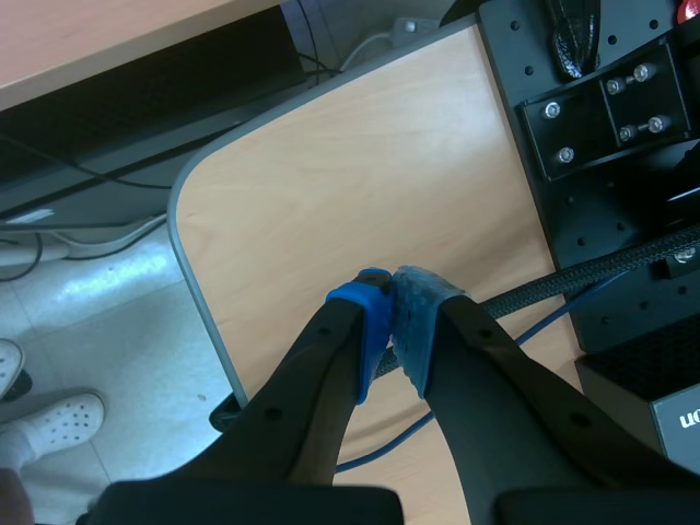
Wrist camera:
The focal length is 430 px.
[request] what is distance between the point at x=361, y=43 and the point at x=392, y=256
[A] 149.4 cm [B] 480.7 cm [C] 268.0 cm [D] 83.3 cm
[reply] [D] 83.3 cm
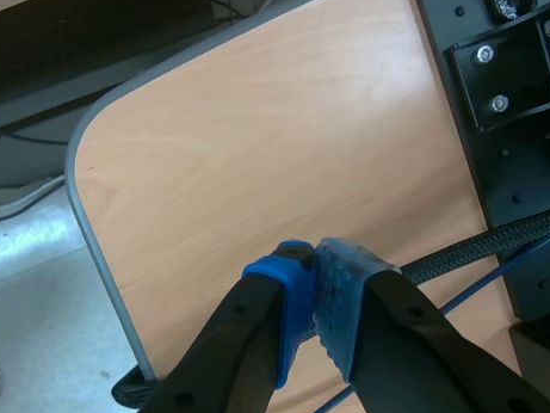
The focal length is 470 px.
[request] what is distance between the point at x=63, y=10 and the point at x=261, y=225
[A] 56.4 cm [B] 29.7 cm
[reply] [B] 29.7 cm
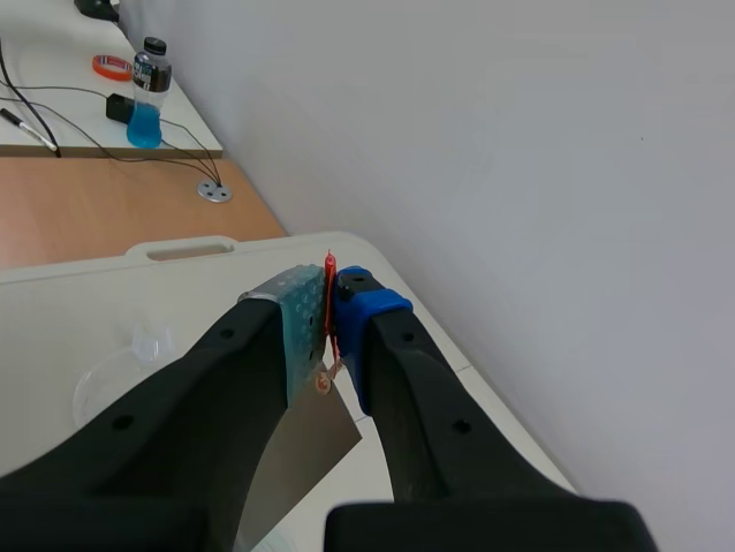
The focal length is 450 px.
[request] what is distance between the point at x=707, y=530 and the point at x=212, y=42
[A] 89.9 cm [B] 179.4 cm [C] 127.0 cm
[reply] [C] 127.0 cm
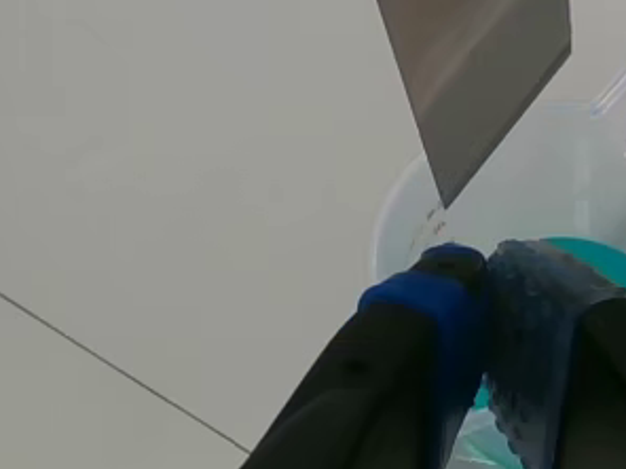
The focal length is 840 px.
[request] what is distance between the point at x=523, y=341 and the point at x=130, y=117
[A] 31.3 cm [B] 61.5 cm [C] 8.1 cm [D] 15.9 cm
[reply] [A] 31.3 cm
